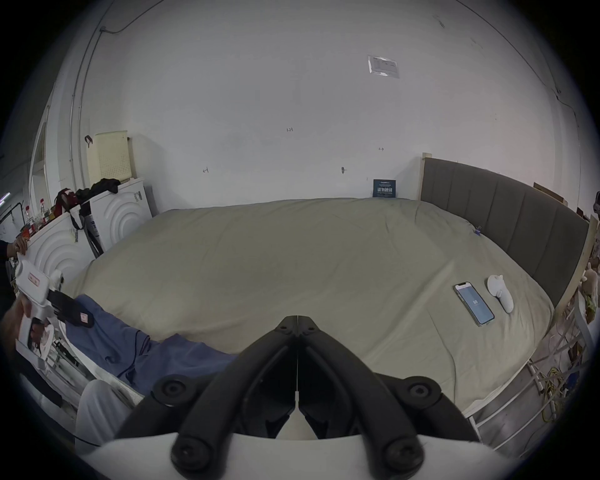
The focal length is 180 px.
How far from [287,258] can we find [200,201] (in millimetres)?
1078

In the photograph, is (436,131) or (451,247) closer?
(451,247)

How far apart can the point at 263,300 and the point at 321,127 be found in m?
1.061

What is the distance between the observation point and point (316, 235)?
64.4 cm

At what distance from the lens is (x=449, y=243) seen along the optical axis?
1.659 feet

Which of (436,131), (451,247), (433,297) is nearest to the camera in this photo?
(433,297)

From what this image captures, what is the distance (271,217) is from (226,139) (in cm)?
70.5

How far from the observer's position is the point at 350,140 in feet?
3.290

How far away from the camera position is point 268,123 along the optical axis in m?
0.971

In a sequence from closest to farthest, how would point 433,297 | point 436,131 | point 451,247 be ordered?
point 433,297 < point 451,247 < point 436,131

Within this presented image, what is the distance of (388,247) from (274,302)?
0.398m

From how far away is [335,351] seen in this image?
67 mm

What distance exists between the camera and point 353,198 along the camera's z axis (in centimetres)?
111.9

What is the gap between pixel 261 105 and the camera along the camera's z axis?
910 millimetres

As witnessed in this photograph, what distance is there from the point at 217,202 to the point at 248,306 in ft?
3.579

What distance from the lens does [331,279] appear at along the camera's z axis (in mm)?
427

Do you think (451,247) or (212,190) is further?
(212,190)

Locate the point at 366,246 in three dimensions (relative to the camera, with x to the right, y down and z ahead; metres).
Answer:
(0.216, 0.019, 0.550)

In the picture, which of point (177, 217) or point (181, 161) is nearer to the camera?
point (177, 217)

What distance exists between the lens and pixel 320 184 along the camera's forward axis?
3.761 ft

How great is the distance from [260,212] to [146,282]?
2.080 ft

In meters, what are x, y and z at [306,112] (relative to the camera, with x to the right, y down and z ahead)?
(0.037, -0.806, 0.931)

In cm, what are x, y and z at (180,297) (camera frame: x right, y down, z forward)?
(-31.1, 14.7, 37.8)
